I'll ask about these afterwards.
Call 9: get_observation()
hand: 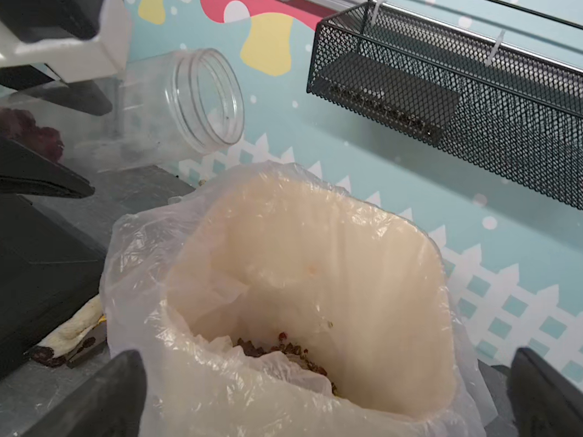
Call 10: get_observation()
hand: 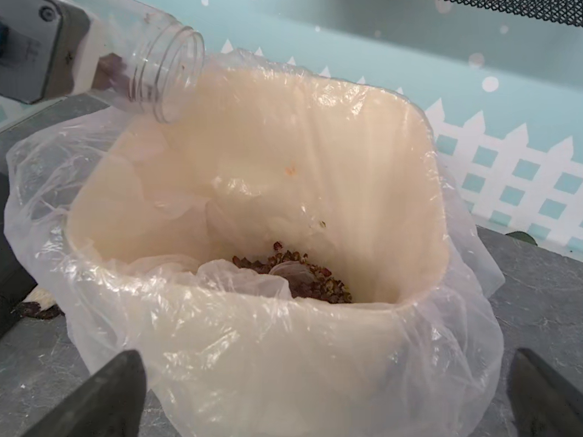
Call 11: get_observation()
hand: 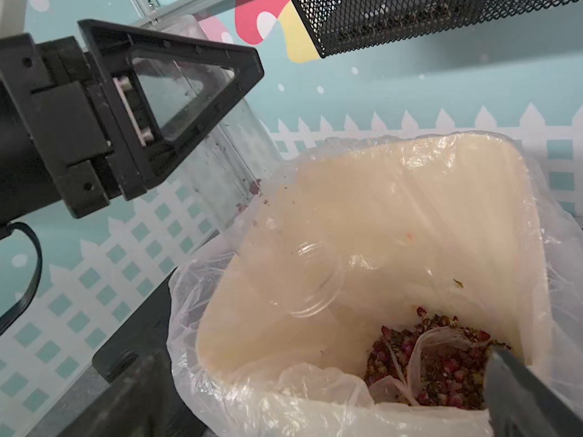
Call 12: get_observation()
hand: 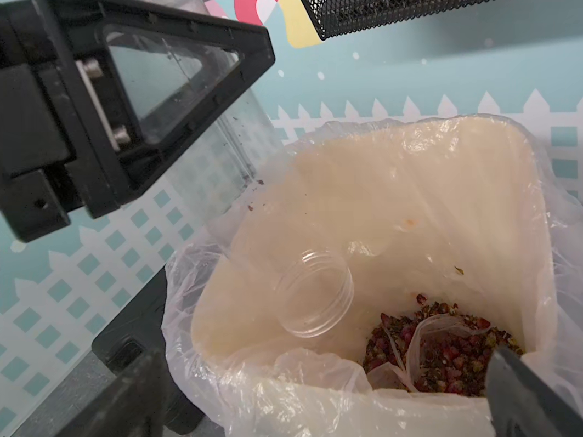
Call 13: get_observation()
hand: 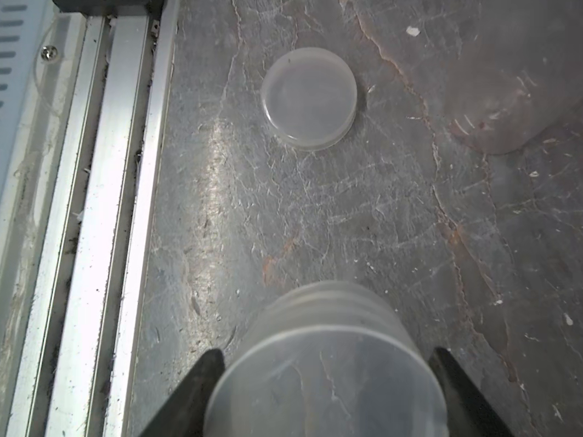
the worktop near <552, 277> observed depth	183 millimetres
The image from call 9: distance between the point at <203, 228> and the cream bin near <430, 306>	196 millimetres
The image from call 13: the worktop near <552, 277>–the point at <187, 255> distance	194 millimetres
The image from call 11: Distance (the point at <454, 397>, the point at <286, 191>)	259 millimetres
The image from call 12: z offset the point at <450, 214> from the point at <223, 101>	166 millimetres
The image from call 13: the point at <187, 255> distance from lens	211 millimetres
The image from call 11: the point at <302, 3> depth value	350 millimetres
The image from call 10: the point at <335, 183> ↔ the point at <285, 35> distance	319 millimetres
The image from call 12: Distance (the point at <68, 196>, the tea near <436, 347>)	385 millimetres
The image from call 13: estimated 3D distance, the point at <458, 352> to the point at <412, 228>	61 millimetres
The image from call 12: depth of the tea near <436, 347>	404 millimetres
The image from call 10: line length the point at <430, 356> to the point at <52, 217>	188 millimetres
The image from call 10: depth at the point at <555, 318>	468 millimetres
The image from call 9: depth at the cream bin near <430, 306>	310 millimetres
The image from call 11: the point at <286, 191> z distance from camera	329 millimetres
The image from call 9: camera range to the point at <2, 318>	442 millimetres
